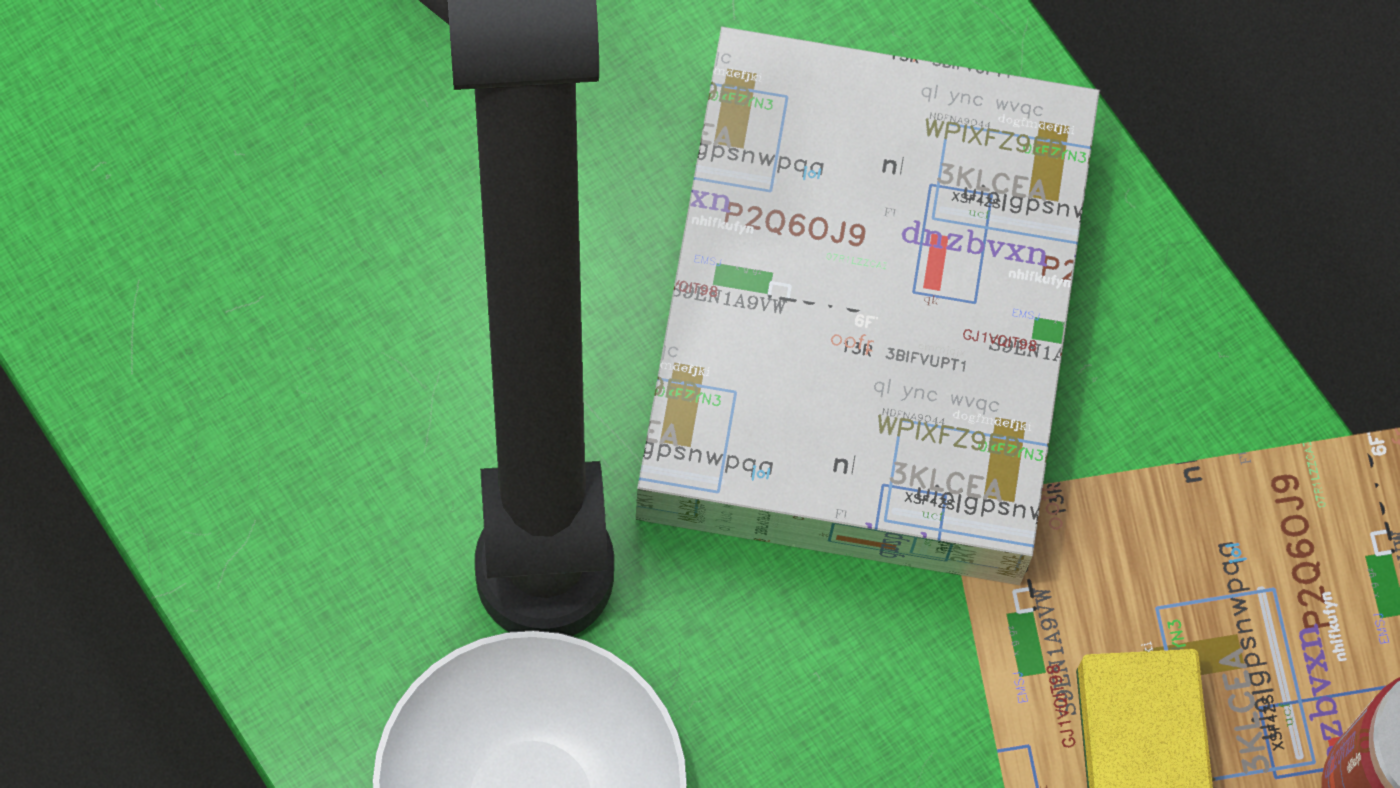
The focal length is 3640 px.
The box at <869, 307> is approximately 0.20 meters in width.
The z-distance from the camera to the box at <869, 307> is 1.91 meters.
